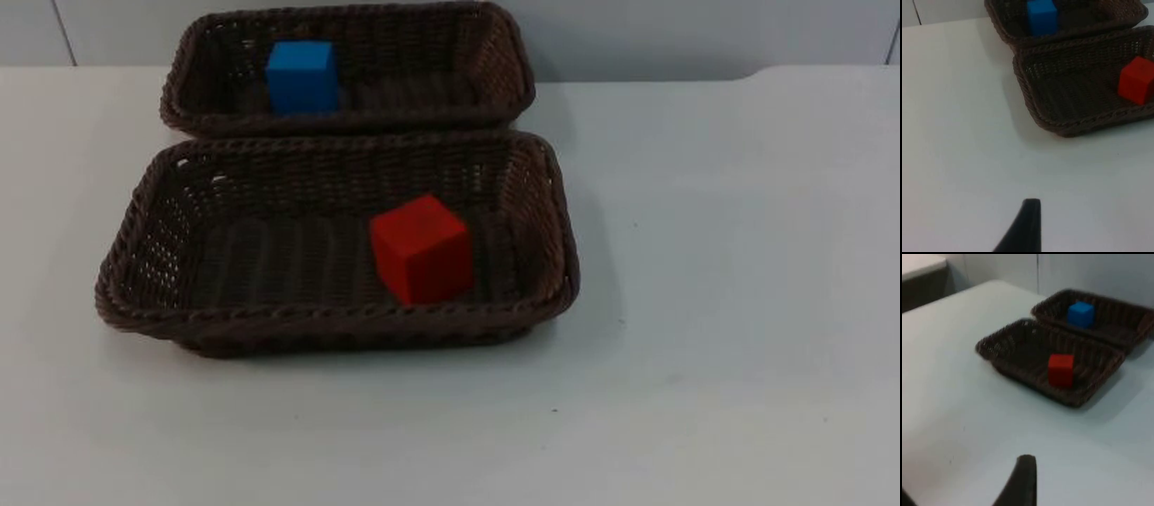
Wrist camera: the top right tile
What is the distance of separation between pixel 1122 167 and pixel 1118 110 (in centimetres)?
8.4

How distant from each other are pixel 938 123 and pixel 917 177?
4.07 inches

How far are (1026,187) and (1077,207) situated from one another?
7.5cm

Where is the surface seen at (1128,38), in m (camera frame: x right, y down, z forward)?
(0.181, -0.159, 0.583)

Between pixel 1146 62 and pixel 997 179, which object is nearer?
pixel 997 179

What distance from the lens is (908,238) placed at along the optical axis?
0.410 metres

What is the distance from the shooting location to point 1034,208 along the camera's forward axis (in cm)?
10.4

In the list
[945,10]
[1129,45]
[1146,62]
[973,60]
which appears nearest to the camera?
[1146,62]

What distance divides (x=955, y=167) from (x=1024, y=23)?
369mm

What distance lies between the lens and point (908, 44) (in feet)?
2.258

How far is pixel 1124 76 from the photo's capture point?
51.4 cm

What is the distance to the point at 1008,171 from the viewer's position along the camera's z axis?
1.540ft

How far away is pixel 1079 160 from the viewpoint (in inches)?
18.84

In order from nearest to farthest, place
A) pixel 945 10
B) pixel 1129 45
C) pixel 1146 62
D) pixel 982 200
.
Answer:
pixel 982 200 < pixel 1146 62 < pixel 1129 45 < pixel 945 10

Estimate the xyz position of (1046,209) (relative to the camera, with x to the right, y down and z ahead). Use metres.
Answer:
(0.025, 0.112, 0.427)

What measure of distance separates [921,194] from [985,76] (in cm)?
26.0

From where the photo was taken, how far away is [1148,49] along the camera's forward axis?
1.958 ft

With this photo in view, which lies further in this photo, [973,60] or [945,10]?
[945,10]

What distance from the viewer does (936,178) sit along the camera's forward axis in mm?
467

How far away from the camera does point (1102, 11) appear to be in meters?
0.719

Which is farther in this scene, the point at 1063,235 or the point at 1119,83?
the point at 1119,83

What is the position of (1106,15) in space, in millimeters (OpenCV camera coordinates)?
(172, -243, 709)

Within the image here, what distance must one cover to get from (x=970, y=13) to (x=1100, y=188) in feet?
1.651
